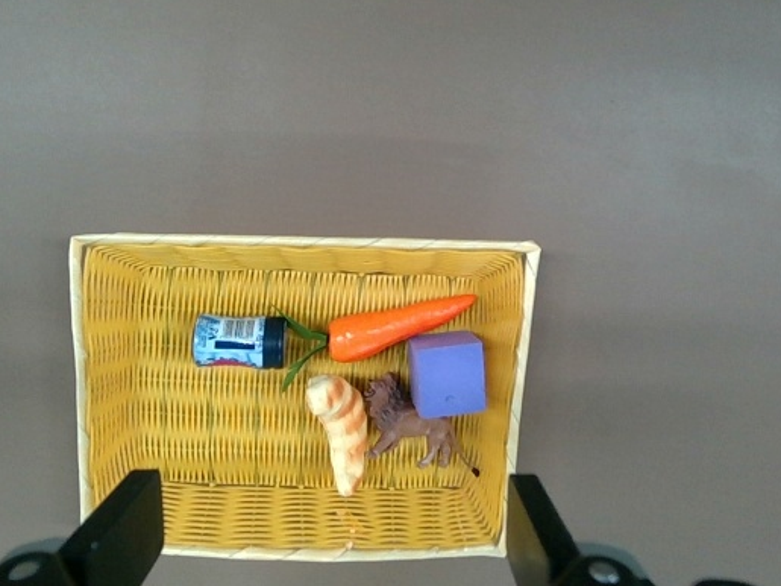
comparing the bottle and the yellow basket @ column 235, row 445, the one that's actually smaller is the bottle.
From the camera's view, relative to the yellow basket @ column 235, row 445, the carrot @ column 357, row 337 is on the right.
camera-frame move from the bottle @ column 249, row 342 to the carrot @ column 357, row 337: 9.2 cm right, 0.2 cm up and 1.7 cm forward
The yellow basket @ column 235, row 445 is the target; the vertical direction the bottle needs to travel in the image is down.
